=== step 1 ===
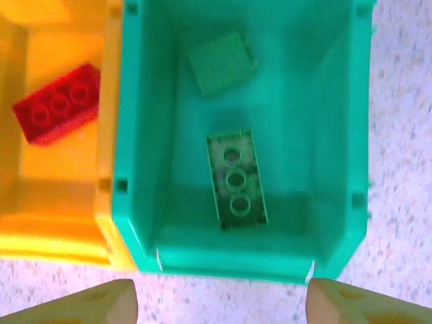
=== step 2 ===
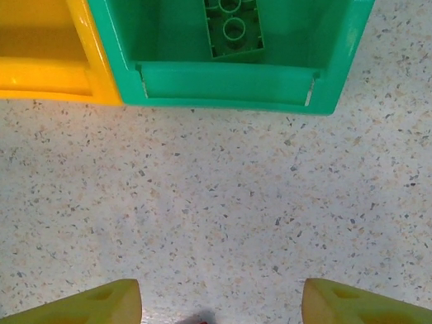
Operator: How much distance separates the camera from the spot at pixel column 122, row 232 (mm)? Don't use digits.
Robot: two hundred twenty-seven millimetres
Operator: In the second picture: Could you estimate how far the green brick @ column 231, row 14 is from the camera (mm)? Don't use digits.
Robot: one hundred eighty-nine millimetres
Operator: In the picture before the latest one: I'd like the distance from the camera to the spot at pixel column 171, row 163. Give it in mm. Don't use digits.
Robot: two hundred thirty-one millimetres
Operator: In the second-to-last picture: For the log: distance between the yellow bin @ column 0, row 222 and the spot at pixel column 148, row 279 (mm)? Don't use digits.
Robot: one hundred nine millimetres
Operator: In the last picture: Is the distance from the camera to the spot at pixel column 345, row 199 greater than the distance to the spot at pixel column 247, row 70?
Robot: yep
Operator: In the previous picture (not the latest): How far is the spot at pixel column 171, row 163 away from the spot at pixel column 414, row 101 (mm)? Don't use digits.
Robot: one hundred seventy-four millimetres
